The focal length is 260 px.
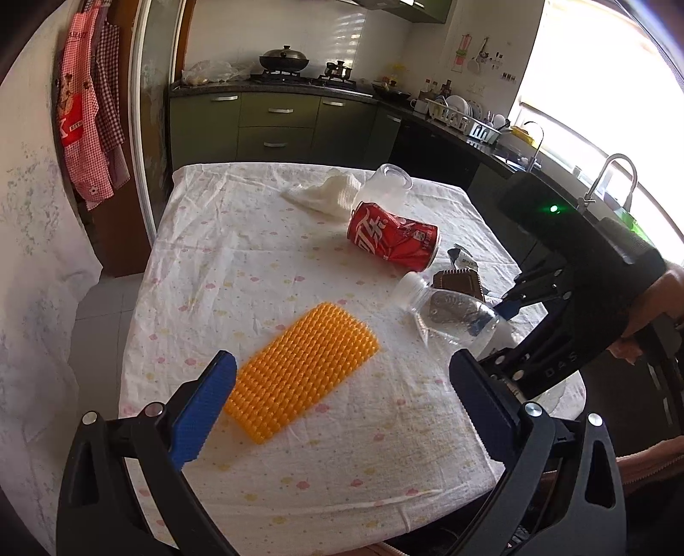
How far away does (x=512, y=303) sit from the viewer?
19.9 cm

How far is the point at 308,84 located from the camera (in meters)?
1.244

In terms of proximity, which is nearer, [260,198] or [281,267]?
[281,267]

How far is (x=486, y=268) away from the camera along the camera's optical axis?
0.397 m

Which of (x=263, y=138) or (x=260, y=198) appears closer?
(x=260, y=198)

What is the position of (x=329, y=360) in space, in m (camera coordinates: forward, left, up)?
(0.207, 0.008, -0.063)

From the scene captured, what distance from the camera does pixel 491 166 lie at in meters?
0.873

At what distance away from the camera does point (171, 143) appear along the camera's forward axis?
1091mm

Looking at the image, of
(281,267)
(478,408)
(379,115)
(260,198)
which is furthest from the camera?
(379,115)

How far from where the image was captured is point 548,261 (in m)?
0.174

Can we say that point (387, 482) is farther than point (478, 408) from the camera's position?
Yes

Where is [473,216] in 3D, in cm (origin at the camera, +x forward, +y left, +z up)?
(52.1, -29.7, 14.6)

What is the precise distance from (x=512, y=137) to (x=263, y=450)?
5.811 ft

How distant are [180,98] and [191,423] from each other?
60.23 inches

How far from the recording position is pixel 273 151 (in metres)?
1.411

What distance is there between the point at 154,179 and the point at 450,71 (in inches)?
79.18

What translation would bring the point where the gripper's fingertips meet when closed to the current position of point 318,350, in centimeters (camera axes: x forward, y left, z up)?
(8.1, 1.7, -2.1)

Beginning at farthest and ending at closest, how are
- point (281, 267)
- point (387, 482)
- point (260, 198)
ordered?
point (260, 198), point (281, 267), point (387, 482)

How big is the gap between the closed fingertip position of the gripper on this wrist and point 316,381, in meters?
0.076

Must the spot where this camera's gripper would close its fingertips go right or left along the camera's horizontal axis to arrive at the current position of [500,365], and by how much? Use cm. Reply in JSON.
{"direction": "right", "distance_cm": 10.6}

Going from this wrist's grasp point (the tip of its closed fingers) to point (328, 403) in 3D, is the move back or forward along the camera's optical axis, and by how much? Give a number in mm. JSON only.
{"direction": "forward", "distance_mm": 71}

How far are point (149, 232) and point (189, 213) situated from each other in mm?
798

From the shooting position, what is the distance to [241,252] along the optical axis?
0.296 m

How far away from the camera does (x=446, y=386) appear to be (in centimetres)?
23.2

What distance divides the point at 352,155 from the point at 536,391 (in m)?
1.773

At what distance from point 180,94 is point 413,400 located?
1.559m

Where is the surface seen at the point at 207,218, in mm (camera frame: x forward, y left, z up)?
(329, 185, 90)
